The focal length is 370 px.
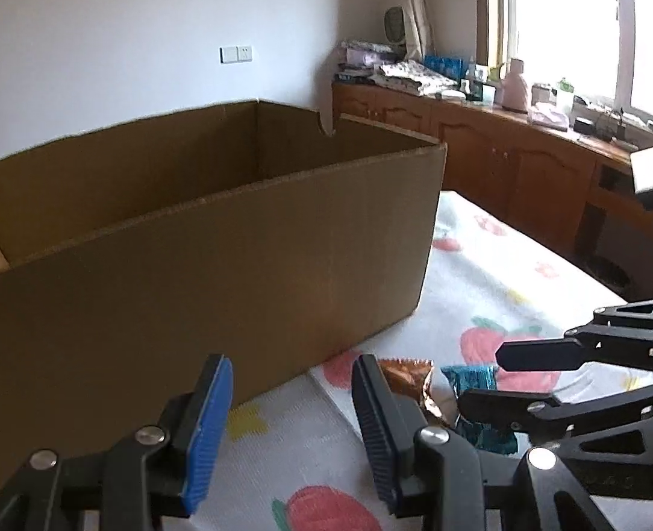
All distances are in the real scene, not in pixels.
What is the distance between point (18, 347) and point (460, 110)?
158.4 cm

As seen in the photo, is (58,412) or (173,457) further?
(58,412)

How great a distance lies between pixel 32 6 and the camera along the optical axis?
36.36 inches

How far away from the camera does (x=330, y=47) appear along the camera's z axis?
6.170ft

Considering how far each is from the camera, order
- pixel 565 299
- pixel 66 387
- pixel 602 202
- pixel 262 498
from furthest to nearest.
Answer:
pixel 602 202 → pixel 565 299 → pixel 262 498 → pixel 66 387

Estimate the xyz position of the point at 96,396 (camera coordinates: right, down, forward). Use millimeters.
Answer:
(-95, 55, 125)

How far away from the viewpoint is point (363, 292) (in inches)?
8.06

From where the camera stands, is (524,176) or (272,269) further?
(524,176)

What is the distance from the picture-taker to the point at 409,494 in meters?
0.07

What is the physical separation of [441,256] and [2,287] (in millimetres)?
321

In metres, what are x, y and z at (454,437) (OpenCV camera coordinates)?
(0.030, 0.039, 0.075)

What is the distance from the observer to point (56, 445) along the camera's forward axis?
0.400 feet

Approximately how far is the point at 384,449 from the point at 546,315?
9.54 inches

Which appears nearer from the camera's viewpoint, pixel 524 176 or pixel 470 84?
pixel 524 176

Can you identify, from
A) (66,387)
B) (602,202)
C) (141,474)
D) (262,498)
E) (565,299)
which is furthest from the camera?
(602,202)

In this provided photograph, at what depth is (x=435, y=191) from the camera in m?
0.20

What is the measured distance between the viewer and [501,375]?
0.685 feet

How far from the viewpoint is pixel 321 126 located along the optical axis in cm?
27.7

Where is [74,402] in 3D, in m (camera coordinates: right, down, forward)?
(-0.103, 0.057, 0.119)

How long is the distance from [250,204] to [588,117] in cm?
167.2

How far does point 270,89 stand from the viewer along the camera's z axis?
71.89 inches

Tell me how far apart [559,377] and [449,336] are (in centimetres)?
8.5

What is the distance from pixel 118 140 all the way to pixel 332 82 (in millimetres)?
1988
